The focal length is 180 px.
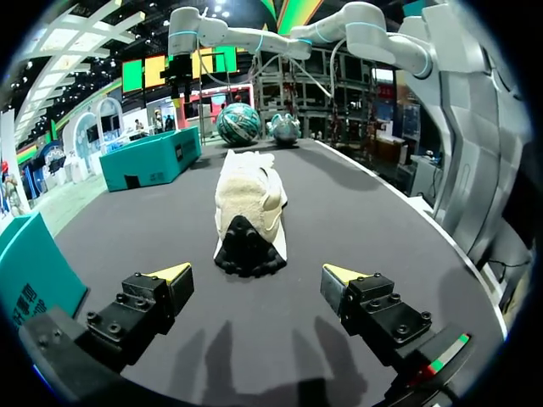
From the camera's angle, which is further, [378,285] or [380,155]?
[380,155]

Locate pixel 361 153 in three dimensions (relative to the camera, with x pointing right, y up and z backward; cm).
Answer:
(166.5, 86.8, -276.8)

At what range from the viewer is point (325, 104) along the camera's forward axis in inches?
86.25

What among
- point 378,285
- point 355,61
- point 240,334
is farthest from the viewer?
point 355,61

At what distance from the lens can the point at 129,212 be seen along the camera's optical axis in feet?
1.138

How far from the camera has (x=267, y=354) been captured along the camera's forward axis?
118mm

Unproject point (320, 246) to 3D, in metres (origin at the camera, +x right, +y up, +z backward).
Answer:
(0.077, -0.061, -0.242)

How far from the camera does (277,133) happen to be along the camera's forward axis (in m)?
0.775

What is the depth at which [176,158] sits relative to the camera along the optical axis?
529mm

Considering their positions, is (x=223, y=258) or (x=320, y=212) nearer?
(x=223, y=258)

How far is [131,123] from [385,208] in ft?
20.882

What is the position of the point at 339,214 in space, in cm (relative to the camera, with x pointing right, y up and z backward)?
(13.5, -2.0, -31.0)

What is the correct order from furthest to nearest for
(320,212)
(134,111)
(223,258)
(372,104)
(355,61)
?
1. (134,111)
2. (372,104)
3. (355,61)
4. (320,212)
5. (223,258)

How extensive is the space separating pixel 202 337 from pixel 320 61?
107.47 inches

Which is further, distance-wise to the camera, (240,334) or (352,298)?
(240,334)

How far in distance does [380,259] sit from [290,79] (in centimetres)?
244.3

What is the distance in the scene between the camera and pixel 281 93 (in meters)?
2.066

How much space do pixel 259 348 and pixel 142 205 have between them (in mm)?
416

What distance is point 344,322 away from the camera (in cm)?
7.0

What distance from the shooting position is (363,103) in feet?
7.132

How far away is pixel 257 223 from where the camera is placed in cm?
17.4

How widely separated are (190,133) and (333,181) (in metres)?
0.572

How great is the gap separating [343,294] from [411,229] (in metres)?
0.289
